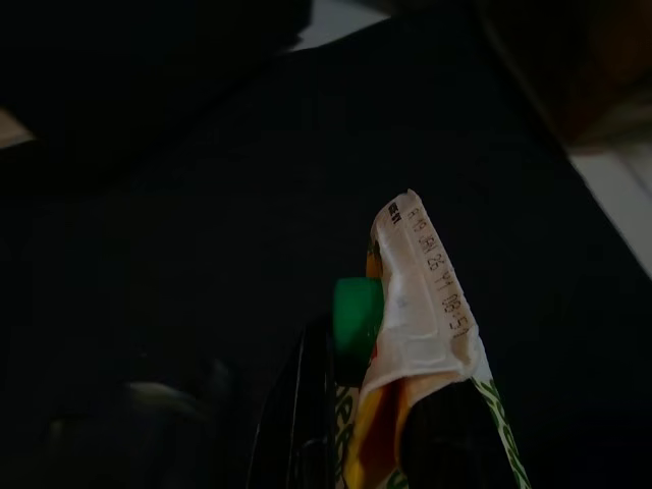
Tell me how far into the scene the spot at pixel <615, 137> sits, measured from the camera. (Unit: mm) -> 818 mm
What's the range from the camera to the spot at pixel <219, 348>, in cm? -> 65.6 cm
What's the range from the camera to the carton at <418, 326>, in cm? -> 7.7 cm
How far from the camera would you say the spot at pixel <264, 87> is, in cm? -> 80.4 cm
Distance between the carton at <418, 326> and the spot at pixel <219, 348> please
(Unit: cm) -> 62.9 cm
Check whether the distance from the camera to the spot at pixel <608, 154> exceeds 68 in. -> nope
